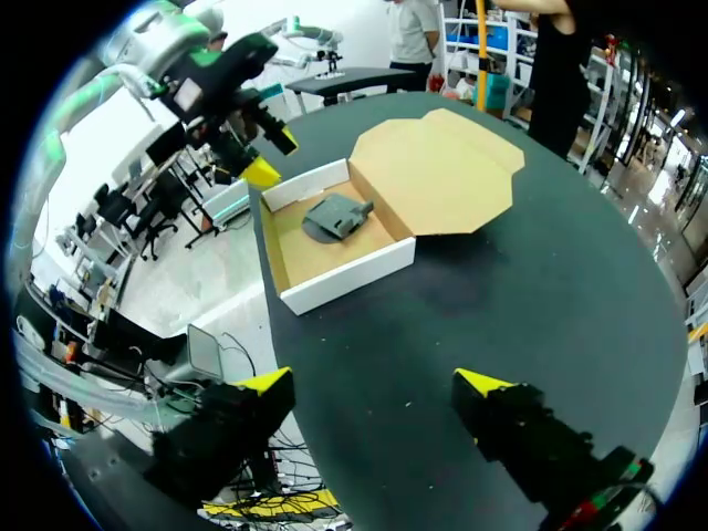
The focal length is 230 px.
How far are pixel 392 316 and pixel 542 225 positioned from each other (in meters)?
0.266

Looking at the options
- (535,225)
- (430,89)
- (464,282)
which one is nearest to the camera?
(464,282)

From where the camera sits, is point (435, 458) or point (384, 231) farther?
point (384, 231)

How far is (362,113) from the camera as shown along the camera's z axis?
55.2cm

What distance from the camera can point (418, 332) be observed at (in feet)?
0.717

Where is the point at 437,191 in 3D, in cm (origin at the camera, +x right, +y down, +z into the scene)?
(7.5, -10.2, 23.7)

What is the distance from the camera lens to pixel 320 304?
242 millimetres

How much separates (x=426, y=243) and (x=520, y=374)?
183 millimetres

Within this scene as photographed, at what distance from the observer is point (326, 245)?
287 mm

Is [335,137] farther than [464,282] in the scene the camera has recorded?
Yes

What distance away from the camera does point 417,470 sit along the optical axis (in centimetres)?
15.1

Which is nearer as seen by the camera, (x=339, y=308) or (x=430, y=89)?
(x=339, y=308)

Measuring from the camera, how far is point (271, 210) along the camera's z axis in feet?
1.097

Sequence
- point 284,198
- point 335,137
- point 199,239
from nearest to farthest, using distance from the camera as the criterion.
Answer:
point 284,198 < point 335,137 < point 199,239

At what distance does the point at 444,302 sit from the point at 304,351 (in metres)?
0.151

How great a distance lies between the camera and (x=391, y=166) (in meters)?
0.279

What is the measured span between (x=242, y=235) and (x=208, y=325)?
0.714m

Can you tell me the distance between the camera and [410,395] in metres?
0.189

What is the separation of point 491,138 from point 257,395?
1.151 feet

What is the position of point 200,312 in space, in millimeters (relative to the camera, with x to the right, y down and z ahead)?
(-1071, 181, 1175)

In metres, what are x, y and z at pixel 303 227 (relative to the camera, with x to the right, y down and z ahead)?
(-0.092, -0.079, 0.307)

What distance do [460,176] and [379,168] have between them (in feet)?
0.363

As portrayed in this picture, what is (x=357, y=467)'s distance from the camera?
15.9cm
